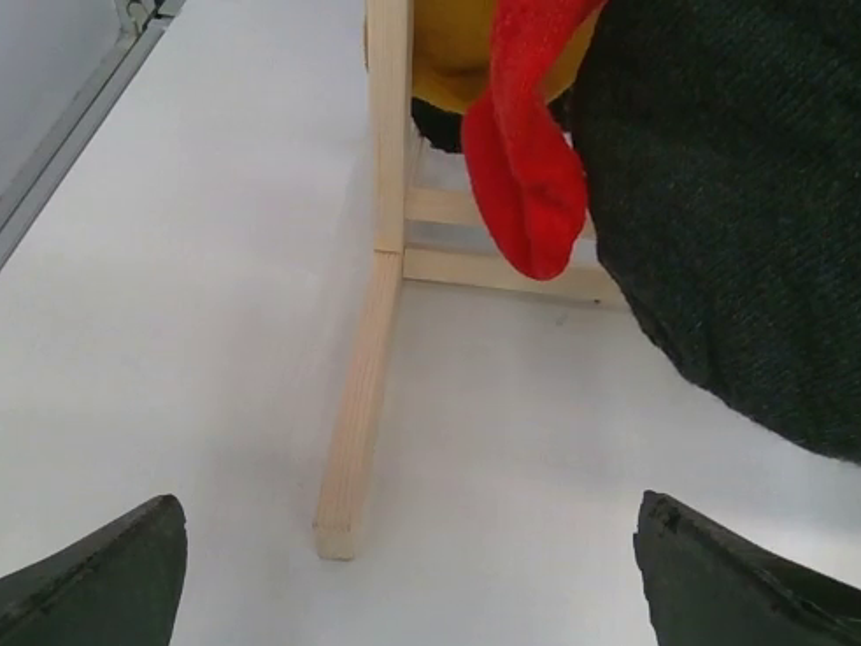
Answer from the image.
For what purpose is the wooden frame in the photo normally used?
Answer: It is normally used as a rack for hanging items such as cloths or garments.
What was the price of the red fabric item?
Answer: The photo cannot show that.
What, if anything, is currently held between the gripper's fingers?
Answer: The gripper is not holding anything between its fingers.
how far is the hand from the wooden rack at <365, 351> at the finger tips
In mm, please. Use a full sentence.
Answer: Right now, the wooden rack at <365, 351> is 145 mm from the gripper tips.
